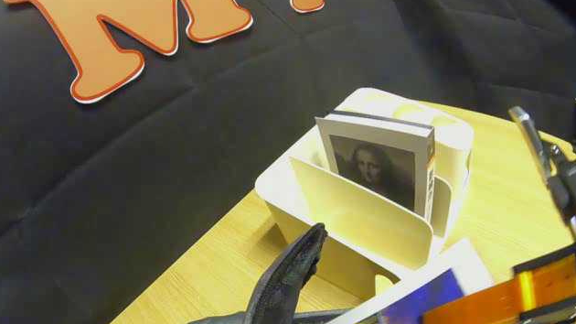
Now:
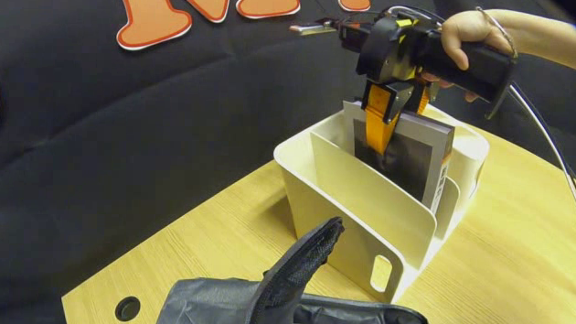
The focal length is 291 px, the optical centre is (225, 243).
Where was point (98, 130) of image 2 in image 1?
[77, 190]
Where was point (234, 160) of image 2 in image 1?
[220, 195]
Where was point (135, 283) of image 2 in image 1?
out of view
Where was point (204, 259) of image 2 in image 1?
[209, 297]
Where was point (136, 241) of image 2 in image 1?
[141, 286]
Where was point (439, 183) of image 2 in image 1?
[428, 186]
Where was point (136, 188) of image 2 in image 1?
[129, 237]
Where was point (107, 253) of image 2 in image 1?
[115, 302]
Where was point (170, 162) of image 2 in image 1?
[157, 206]
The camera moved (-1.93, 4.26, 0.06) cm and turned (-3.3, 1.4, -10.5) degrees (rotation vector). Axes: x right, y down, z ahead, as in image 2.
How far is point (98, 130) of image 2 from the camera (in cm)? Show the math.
Match in image 1: (77, 190)
Lens distortion: too large to triangulate
Estimated depth: about 40.8 cm
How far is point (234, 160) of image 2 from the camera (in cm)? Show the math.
Match in image 1: (220, 195)
Lens distortion: too large to triangulate
Estimated depth: about 62.6 cm
